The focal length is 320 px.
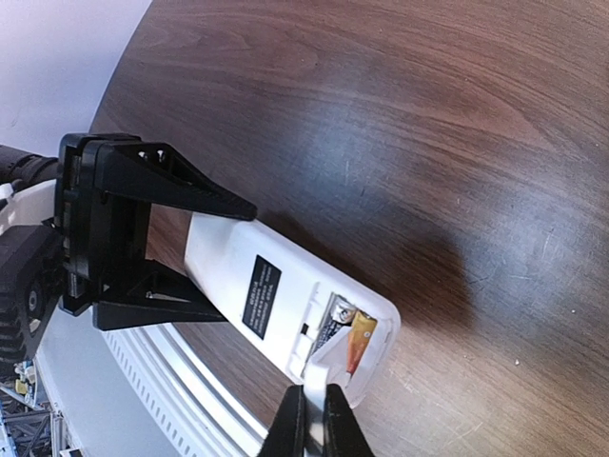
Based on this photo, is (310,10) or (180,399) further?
(180,399)

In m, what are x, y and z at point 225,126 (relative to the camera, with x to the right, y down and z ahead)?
(-0.075, -0.090, 0.275)

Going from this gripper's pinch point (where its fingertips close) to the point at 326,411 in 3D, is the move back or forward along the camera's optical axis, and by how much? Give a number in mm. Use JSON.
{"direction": "back", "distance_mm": 17}

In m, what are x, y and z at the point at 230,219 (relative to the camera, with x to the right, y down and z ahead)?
(-0.039, -0.004, 0.156)

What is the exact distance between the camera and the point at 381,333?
4.16 inches

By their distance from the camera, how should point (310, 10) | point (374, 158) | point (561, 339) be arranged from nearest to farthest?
point (561, 339) → point (374, 158) → point (310, 10)

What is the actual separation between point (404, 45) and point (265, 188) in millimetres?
149

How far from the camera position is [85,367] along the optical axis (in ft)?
1.318

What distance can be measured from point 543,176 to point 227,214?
172mm

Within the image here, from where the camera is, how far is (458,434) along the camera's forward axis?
153 mm

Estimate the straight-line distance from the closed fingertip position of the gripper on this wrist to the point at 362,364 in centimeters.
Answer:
2.4

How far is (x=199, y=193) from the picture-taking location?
0.471 feet

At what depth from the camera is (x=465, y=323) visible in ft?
0.534

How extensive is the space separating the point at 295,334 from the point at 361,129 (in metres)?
0.141

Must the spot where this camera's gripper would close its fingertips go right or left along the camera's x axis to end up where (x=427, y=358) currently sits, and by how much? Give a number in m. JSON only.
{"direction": "right", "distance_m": 0.068}

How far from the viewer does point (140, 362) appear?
31.2cm

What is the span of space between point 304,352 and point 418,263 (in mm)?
90

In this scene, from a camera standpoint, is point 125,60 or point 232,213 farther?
point 125,60

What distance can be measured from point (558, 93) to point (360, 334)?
181 mm

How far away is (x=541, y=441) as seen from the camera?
12.6 cm

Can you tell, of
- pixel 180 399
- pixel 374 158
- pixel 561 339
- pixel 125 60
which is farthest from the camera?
pixel 125 60

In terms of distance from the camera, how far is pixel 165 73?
351 millimetres

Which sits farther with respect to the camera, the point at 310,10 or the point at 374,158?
the point at 310,10

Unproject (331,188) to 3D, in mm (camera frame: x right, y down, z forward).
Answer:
(15, -25, 215)

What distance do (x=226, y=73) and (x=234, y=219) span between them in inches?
7.90

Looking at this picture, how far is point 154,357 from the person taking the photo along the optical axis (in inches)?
11.76

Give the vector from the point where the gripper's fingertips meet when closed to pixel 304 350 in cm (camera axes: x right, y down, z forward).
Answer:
(-0.3, -0.3, 3.5)
